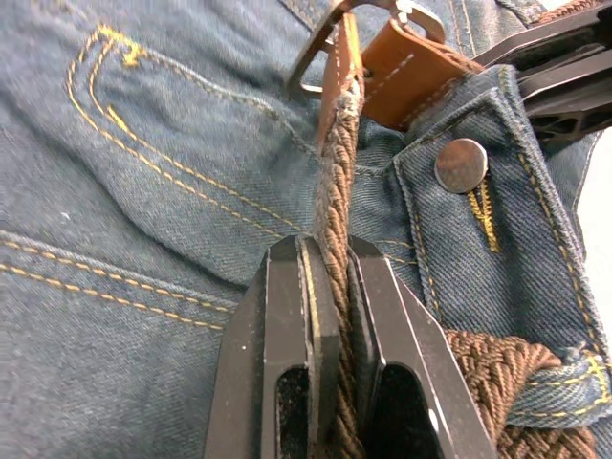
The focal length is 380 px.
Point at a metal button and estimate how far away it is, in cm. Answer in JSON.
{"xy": [462, 160], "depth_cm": 11.7}
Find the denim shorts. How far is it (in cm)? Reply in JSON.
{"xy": [160, 163], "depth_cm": 11.8}
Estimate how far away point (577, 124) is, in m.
0.118
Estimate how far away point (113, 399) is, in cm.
9.1
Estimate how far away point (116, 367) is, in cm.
9.4
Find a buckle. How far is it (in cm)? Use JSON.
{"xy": [404, 13], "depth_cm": 11.5}
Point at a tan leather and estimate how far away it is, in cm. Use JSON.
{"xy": [413, 69], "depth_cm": 12.2}
